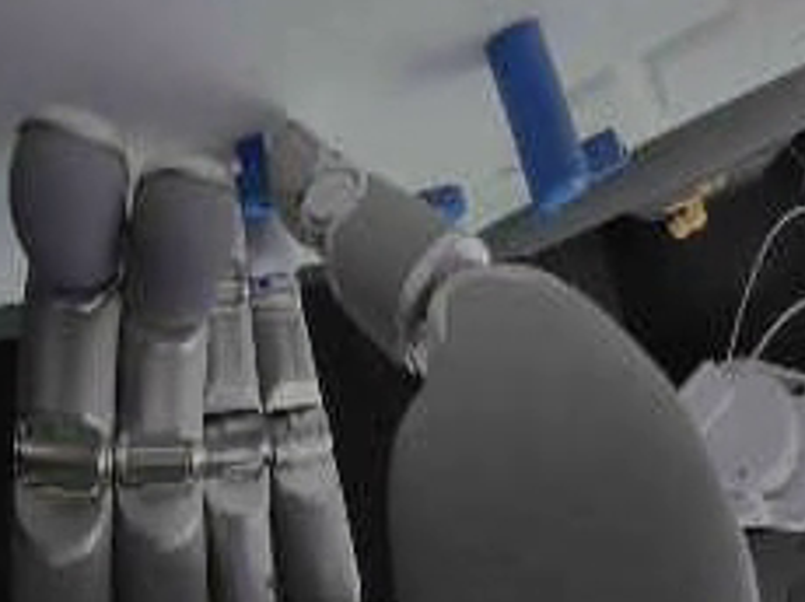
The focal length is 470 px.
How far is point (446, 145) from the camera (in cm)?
19.7
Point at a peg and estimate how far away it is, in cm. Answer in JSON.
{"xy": [537, 82], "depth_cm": 10.9}
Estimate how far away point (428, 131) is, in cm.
18.0
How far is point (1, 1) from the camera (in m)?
0.06
